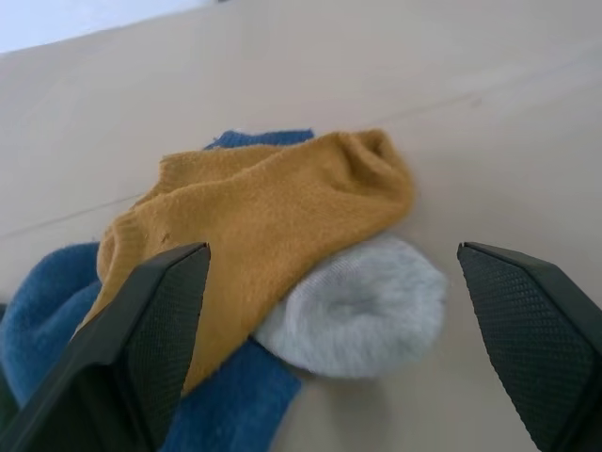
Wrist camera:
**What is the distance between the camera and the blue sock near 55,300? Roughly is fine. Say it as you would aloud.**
One hundred forty-four millimetres

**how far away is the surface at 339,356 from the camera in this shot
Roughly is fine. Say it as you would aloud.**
One hundred twenty-four millimetres

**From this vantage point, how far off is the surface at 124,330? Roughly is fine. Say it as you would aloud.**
Sixty-one millimetres

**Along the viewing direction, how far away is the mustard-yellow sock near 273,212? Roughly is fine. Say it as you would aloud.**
One hundred sixty-nine millimetres

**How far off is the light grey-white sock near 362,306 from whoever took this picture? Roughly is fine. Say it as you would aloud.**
One hundred thirty-three millimetres

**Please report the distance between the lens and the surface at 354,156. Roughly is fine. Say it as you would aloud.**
One hundred ninety-three millimetres

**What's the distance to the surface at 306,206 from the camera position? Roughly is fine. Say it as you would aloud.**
One hundred seventy-two millimetres

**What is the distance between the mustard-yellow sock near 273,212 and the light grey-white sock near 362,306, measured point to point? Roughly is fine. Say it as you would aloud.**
Sixty-one millimetres

